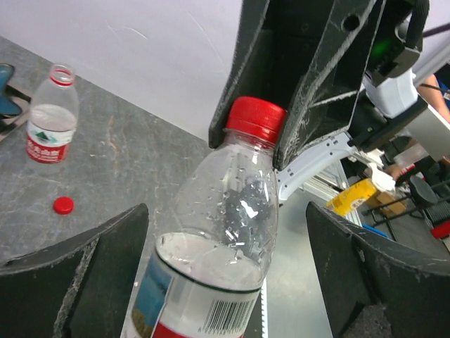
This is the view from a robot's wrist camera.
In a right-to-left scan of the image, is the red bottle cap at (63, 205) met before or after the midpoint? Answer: after
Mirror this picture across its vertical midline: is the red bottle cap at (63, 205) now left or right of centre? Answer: right
